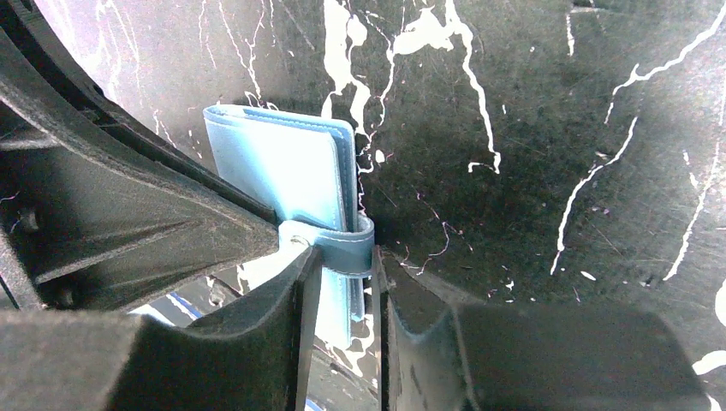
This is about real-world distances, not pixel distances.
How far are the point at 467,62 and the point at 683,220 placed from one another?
0.071 m

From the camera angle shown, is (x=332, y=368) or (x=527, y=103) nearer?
(x=527, y=103)

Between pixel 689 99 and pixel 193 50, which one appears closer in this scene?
pixel 689 99

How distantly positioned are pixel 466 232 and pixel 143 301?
0.389 feet

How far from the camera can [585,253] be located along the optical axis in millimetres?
113

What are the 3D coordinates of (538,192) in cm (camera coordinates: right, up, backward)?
(5.3, 0.5, -11.2)

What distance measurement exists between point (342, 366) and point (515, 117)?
188 millimetres

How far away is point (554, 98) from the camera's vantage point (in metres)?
0.098

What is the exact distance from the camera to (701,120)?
84 millimetres

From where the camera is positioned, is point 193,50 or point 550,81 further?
point 193,50

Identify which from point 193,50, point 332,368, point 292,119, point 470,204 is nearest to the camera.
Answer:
point 470,204

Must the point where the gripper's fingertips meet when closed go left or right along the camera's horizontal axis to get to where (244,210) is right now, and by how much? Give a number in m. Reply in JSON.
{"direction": "left", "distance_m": 0.038}

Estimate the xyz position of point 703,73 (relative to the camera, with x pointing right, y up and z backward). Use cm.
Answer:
(7.4, 3.0, -8.1)

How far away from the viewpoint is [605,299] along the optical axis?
4.57 inches

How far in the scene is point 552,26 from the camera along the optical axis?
0.300 ft

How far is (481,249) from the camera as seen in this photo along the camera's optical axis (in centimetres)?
13.3

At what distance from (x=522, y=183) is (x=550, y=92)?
0.092 feet

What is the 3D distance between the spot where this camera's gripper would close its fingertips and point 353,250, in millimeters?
6

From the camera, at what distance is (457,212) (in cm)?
13.2

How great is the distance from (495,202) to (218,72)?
0.432 ft

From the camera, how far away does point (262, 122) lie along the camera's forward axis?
0.143m

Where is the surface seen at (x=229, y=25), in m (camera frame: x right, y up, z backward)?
(-0.055, 0.075, -0.150)

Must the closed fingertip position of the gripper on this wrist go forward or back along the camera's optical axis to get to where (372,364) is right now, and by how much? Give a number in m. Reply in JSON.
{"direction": "forward", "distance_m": 0.058}

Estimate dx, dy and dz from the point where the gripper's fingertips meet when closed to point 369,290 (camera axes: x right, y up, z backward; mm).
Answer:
(11, -21, -27)

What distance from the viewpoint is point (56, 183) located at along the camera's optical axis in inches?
4.24

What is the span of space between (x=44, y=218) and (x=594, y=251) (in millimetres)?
167

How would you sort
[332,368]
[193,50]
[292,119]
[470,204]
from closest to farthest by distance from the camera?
[470,204]
[292,119]
[193,50]
[332,368]
